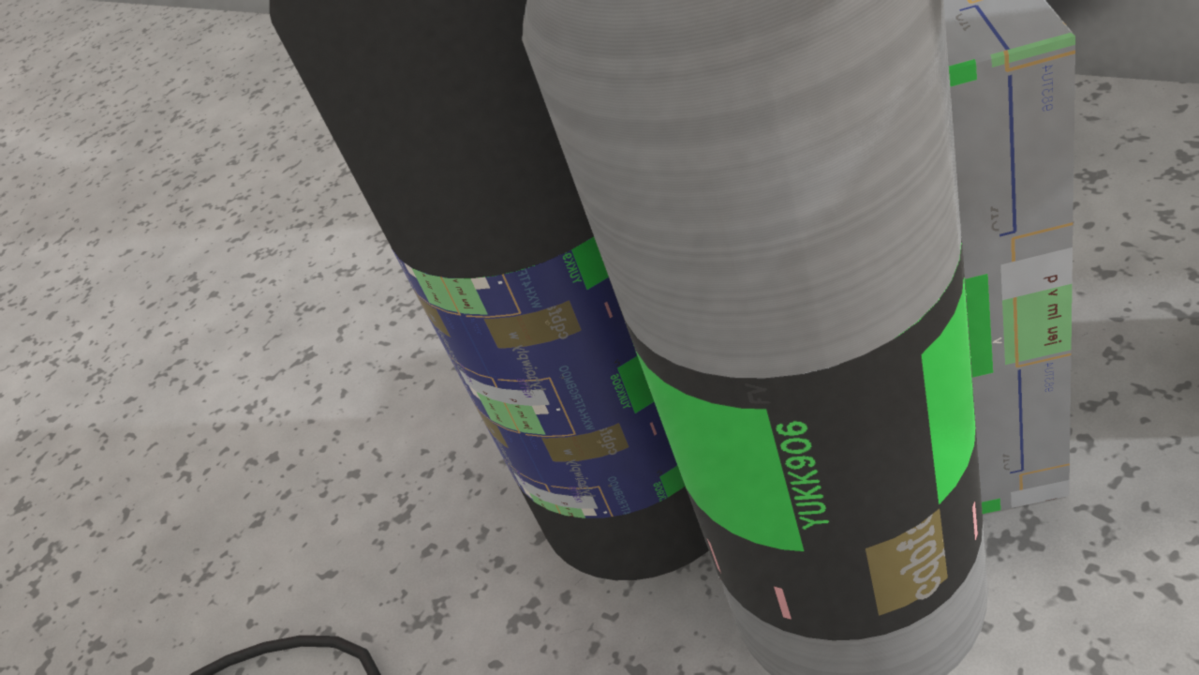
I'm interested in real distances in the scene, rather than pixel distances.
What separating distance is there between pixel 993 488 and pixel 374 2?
261mm

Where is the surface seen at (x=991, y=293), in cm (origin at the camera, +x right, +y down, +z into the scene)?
(11.5, -1.3, 31.0)

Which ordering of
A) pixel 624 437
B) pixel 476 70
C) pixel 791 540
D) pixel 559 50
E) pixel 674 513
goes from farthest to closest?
1. pixel 674 513
2. pixel 624 437
3. pixel 791 540
4. pixel 476 70
5. pixel 559 50

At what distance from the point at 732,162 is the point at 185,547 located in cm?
37.8

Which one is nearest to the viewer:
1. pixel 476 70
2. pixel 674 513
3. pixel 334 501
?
pixel 476 70

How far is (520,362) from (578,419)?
3.0 centimetres

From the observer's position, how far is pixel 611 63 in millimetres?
198

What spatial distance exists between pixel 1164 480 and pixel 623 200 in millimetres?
255

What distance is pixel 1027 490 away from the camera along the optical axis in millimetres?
371

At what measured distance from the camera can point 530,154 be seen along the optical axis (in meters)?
0.278

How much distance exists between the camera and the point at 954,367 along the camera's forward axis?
0.867 ft

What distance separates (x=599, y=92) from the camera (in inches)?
7.97

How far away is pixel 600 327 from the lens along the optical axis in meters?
0.320

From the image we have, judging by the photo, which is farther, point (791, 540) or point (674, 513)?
point (674, 513)

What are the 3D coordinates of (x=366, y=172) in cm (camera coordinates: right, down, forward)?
(-6.4, -4.6, 29.1)

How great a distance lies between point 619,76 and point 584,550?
236mm

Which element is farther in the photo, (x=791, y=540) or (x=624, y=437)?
(x=624, y=437)

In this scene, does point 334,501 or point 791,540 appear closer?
point 791,540

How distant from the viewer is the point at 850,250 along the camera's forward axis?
22.0 centimetres

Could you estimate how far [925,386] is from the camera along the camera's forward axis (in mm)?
256

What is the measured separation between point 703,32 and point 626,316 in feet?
0.301

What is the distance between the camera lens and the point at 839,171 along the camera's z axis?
207 millimetres

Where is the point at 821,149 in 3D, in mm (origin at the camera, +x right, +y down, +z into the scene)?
(43, -36, 202)
